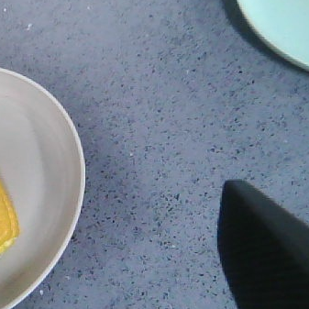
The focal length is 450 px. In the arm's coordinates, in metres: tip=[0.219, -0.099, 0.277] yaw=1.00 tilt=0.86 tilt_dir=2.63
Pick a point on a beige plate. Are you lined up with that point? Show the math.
Beige plate: pixel (45, 149)
Where the gripper would land if lowered vertically: (111, 288)
Error right in the picture ≈ -0.049 m
Error up in the picture ≈ 0.099 m
Picture right, in the arm's axes = (cos(yaw), sin(yaw)) = (cos(1.00), sin(1.00)) = (0.540, 0.841)
Picture up, in the arm's axes = (-sin(yaw), cos(yaw)) = (-0.841, 0.540)
Move = error right · picture right + error up · picture up = -0.049 · (0.540, 0.841) + 0.099 · (-0.841, 0.540) = (-0.110, 0.012) m
Goal = tip + move = (0.219, -0.099) + (-0.110, 0.012) = (0.109, -0.087) m
Distance to move = √((-0.110)² + 0.012²) = 0.111 m
Lined up (within 0.02 m)? 0.111 ≥ 0.02, so no
